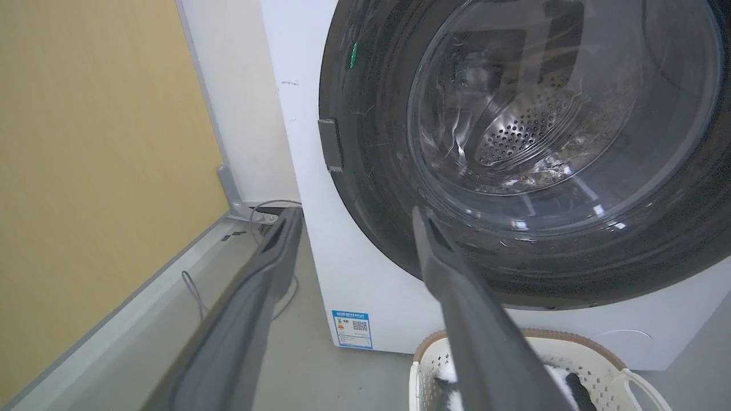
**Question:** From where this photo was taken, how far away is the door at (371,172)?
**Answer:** 33.9 cm

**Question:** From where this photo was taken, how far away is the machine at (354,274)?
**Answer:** 46.1 cm

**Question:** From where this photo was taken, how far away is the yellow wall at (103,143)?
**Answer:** 61.8 cm

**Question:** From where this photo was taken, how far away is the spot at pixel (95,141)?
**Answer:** 60.1 cm

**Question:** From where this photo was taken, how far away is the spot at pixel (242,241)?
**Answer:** 101.6 cm

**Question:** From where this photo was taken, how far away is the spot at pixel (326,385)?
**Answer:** 54.2 cm

